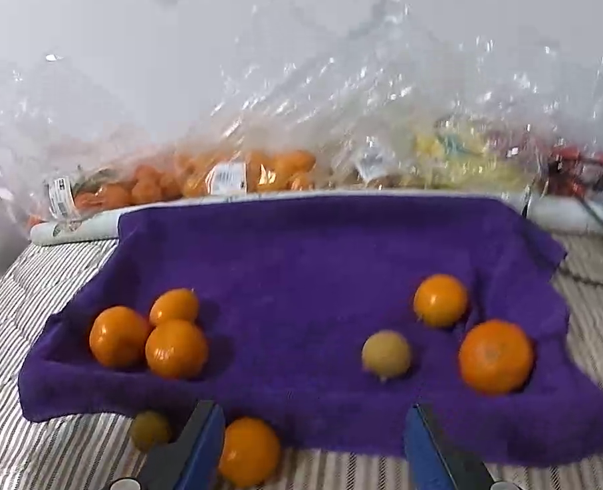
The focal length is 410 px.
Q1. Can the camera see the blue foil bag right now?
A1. no

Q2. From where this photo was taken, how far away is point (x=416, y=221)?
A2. 33.6 cm

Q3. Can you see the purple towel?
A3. yes

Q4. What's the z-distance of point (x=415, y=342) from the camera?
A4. 24.5 cm

